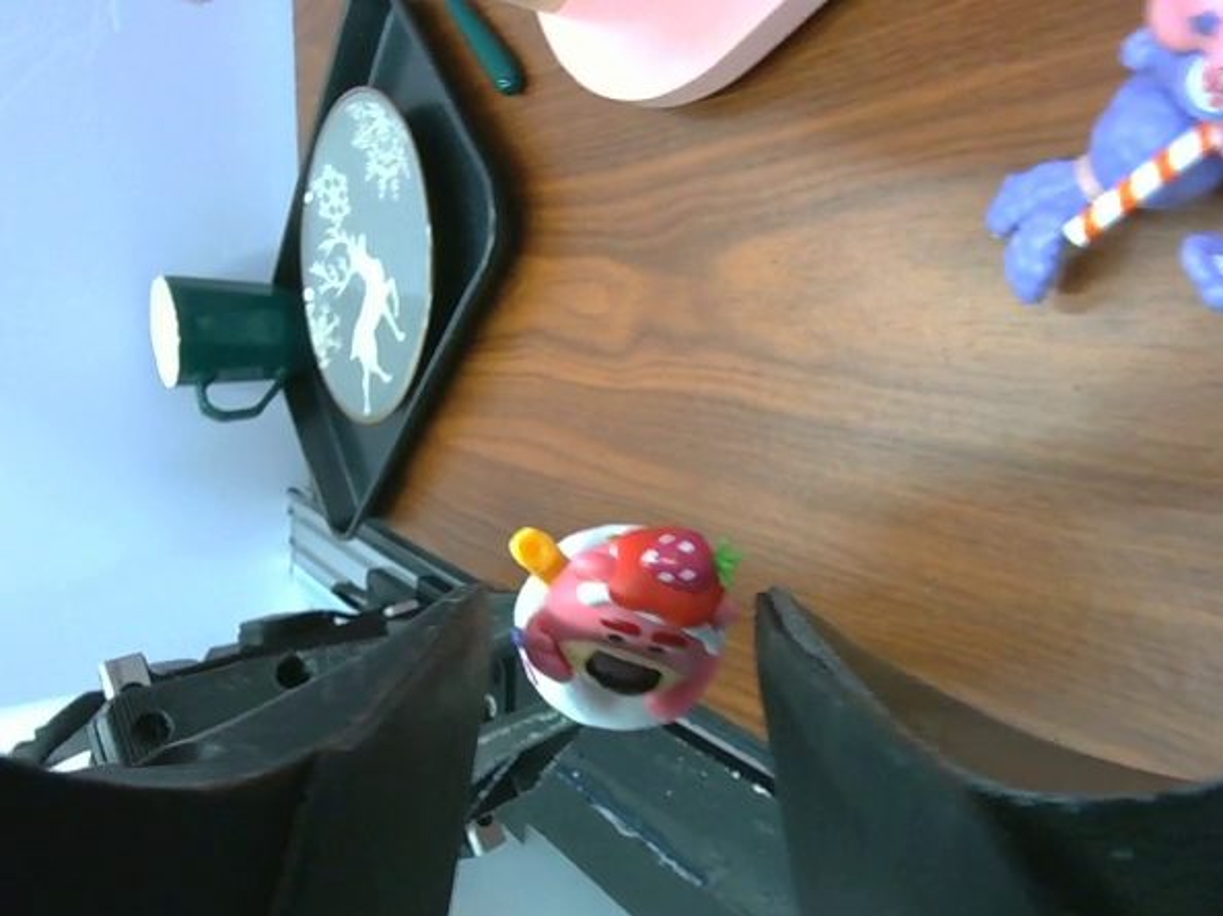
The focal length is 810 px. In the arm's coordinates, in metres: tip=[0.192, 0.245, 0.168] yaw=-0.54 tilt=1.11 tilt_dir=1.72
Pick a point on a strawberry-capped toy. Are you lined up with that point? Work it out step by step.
Strawberry-capped toy: at (624, 612)
Where the gripper would land if lowered straight down: (618, 603)
Error right in the picture ≈ 0.016 m
Error up in the picture ≈ 0.004 m
Picture right, in the arm's axes = (cos(yaw), sin(yaw)) = (cos(-0.54), sin(-0.54)) = (0.858, -0.514)
Picture up, in the arm's axes = (-sin(yaw), cos(yaw)) = (0.514, 0.858)
Move = error right · picture right + error up · picture up = 0.016 · (0.858, -0.514) + 0.004 · (0.514, 0.858) = (0.016, -0.005) m
New position = tip + move = (0.192, 0.245) + (0.016, -0.005) = (0.208, 0.240) m
Distance to move = √(0.016² + (-0.005)²) = 0.017 m
Lined up (within 0.02 m)? 0.017 < 0.02, so yes
